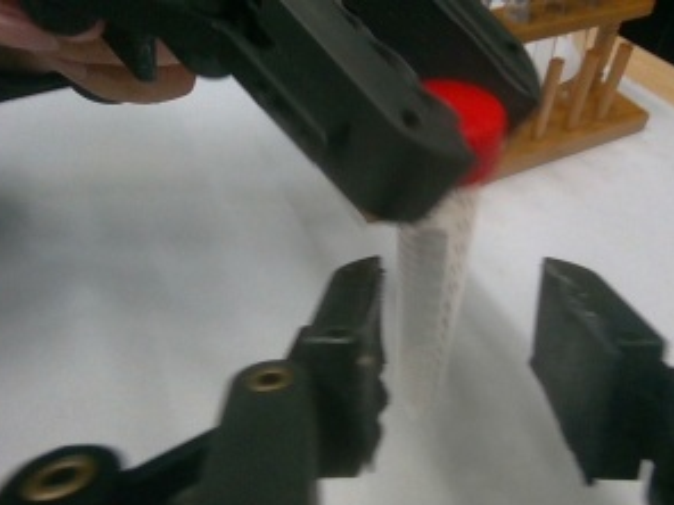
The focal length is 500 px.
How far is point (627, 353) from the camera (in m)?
0.07
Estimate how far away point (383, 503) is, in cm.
20.3
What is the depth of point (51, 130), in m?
0.36
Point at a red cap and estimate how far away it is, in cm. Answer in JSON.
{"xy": [470, 101], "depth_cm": 9.3}
